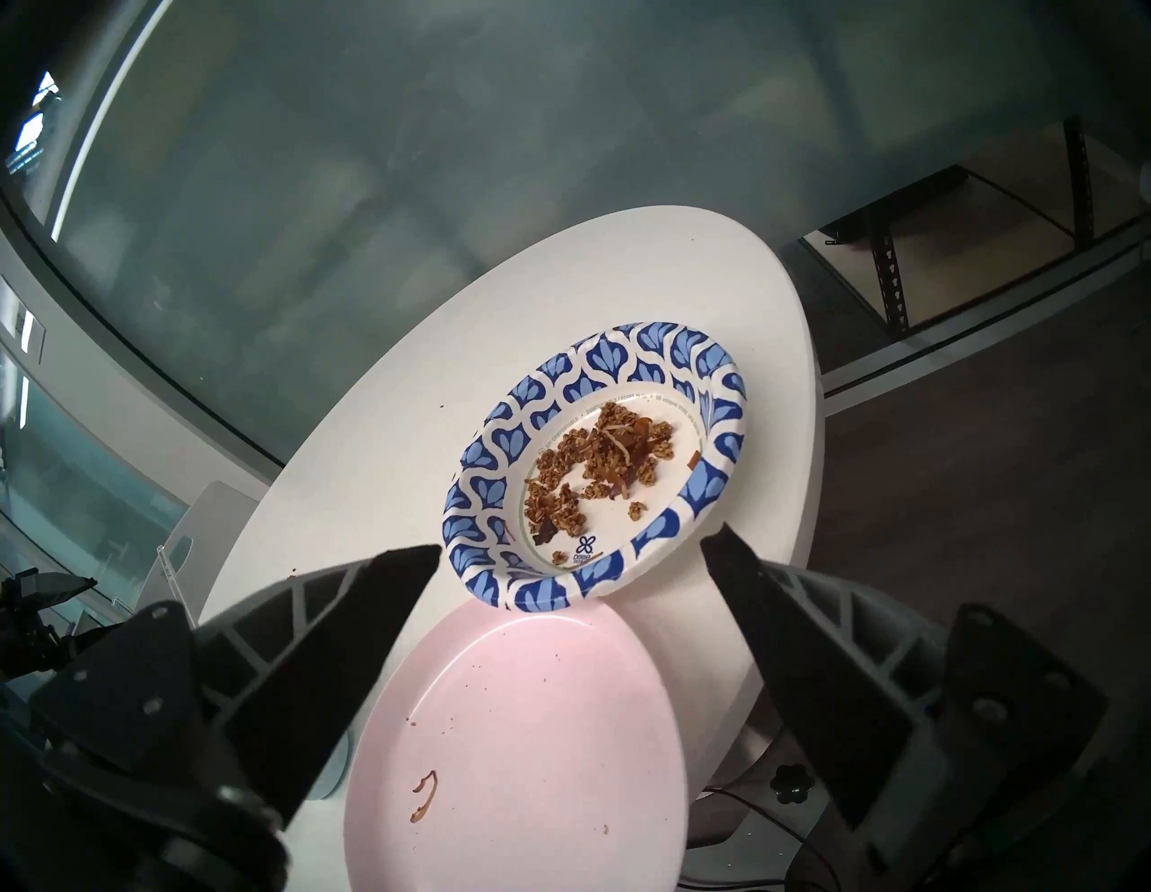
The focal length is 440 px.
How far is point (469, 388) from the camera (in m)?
0.48
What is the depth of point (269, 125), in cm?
68.3
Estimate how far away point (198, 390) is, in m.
1.10
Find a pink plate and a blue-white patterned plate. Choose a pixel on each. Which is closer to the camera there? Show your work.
Pink plate: pixel (541, 723), depth ≈ 18.1 cm
Blue-white patterned plate: pixel (665, 370), depth ≈ 25.3 cm
Depths: 18.1 < 25.3
Closer: pink plate
